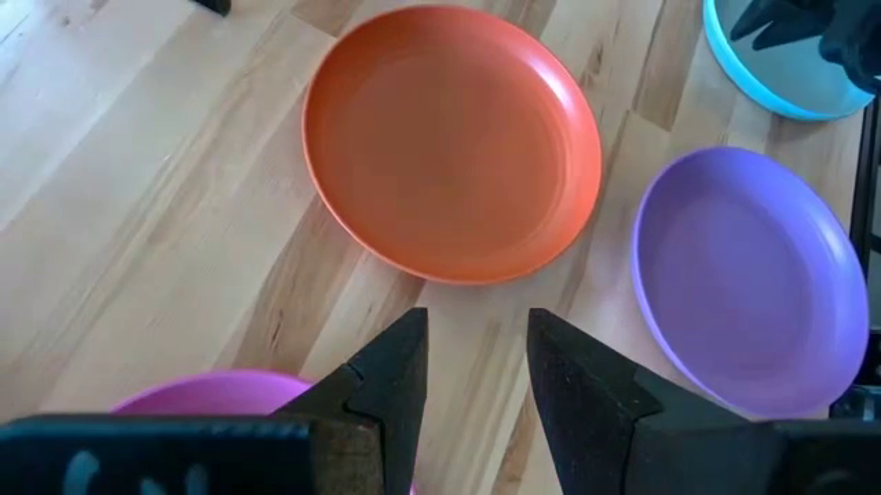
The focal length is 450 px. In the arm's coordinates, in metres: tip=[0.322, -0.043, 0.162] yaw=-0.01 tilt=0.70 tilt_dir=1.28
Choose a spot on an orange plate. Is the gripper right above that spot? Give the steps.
Orange plate: pixel (450, 136)
Going straight down, the gripper lands at: (397, 369)
Gap right in the picture ≈ 0.031 m
Gap up in the picture ≈ 0.157 m
Picture right, in the arm's axes = (cos(yaw), sin(yaw)) = (cos(-0.01), sin(-0.01)) = (1.000, -0.010)
Picture up, in the arm's axes = (-sin(yaw), cos(yaw)) = (0.010, 1.000)
Move = gap right × picture right + gap up × picture up = 0.031 × (1.000, -0.010) + 0.157 × (0.010, 1.000) = (0.033, 0.157) m
New position = tip + move = (0.322, -0.043) + (0.033, 0.157) = (0.355, 0.114) m
Length of the move = √(0.033² + 0.157²) = 0.160 m
Lined up (within 0.02 m)? 0.160 ≥ 0.02, so no
